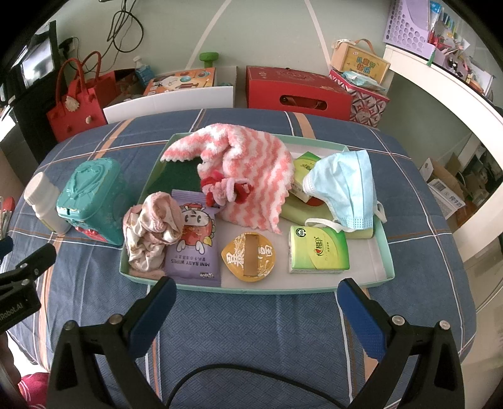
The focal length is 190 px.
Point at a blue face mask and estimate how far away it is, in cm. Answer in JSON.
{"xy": [346, 186], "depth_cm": 18.1}
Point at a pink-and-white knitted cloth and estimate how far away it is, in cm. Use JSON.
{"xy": [251, 164], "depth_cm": 20.5}
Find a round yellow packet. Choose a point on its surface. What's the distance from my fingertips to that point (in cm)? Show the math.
Where the fingertips would meet: pixel (256, 274), depth ≈ 12.9 cm
Round yellow packet: pixel (250, 255), depth ≈ 18.8 cm
Forward = object depth − fingertip depth = 18.8 − 12.9 = 5.9 cm
Right of the fingertips ≈ -0.6 cm
Down from the fingertips ≈ -0.3 cm
Total distance = √(forward² + right² + down²) = √(5.9² + (-0.6)² + (-0.3)²) = 5.9 cm
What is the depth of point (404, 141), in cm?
86.7
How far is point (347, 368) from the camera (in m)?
0.14
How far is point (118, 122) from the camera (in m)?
0.38
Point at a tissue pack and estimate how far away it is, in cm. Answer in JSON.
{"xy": [317, 250], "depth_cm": 18.8}
